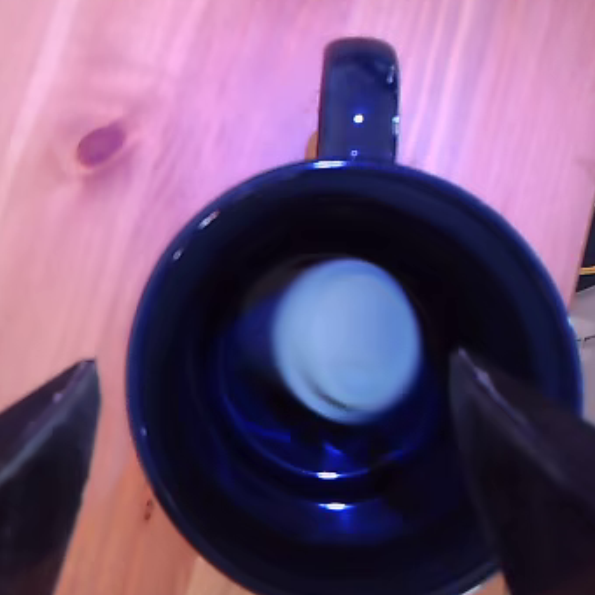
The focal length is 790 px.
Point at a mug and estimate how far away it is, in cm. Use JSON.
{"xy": [329, 517], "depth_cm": 16.5}
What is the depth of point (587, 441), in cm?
9.4
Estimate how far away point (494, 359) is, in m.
0.172
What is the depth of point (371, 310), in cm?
18.8
